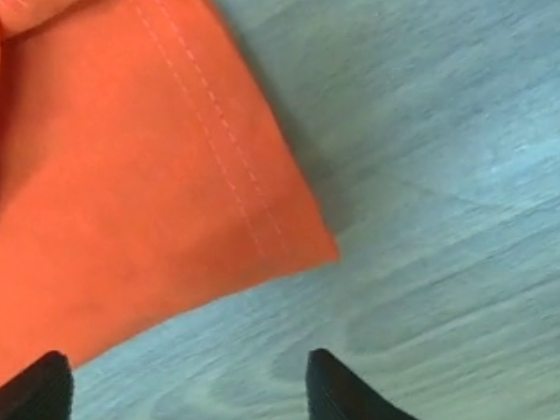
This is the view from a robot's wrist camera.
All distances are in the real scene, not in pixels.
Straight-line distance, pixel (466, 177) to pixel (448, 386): 0.061 metres.
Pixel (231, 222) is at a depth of 0.189 metres.
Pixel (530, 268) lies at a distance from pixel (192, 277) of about 0.091 metres.
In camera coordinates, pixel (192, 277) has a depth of 0.198 metres.
